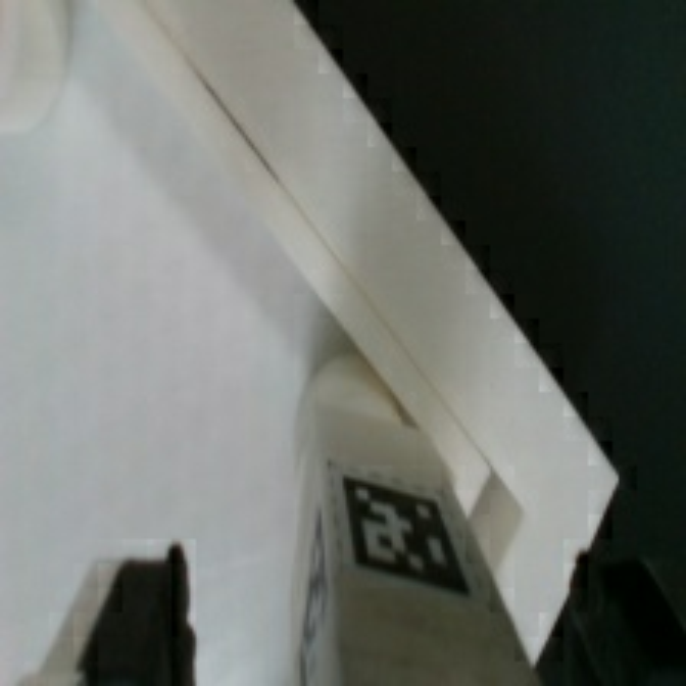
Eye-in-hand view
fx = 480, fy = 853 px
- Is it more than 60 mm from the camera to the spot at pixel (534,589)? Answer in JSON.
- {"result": true}
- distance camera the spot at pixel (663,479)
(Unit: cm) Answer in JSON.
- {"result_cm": 17}
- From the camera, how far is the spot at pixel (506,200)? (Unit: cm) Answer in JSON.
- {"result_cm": 15}
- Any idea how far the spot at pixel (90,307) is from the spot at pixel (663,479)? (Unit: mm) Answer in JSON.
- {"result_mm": 187}
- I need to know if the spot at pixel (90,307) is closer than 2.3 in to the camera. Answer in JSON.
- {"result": false}
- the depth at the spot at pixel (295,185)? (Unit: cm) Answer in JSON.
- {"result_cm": 11}
